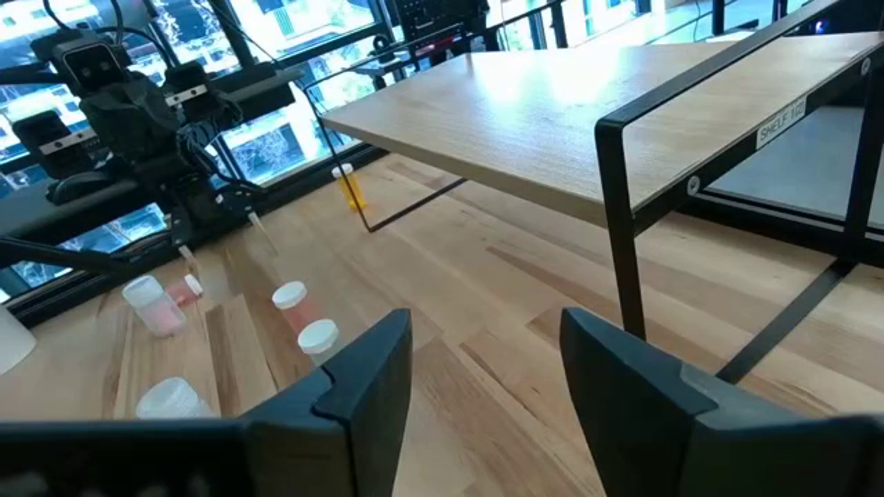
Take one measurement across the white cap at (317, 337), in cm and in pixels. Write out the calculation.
Real size ≈ 2.6 cm
Endpoints: (300, 346), (335, 328)
Size in the image = √((335 - 300)² + (346 - 328)²) = 39 px
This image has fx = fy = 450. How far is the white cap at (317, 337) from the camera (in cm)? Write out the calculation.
Depth = focal length × real size / size in the image = 450 × 2.6 / 39 = 30.0 cm
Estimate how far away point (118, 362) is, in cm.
46.1
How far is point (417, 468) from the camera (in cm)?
26.3
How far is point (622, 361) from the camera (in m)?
0.076
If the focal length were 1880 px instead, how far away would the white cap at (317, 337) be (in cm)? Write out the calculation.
Depth = focal length × real size / size in the image = 1880 × 2.6 / 39 = 125.3 cm
